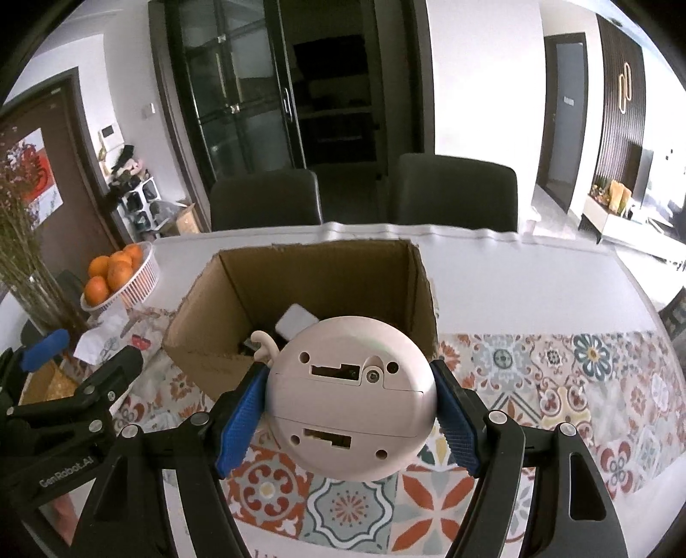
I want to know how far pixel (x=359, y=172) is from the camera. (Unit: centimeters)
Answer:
Approx. 281.8 cm.
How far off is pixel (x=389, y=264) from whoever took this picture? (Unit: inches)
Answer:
Approx. 11.2 in.
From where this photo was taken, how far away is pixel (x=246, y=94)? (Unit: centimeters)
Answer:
Approx. 111.9 cm.
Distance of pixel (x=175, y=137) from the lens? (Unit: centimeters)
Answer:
Approx. 120.6 cm.
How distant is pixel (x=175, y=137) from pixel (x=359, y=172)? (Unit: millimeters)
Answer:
Approx. 2077 mm.
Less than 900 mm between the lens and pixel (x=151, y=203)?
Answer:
Nope.
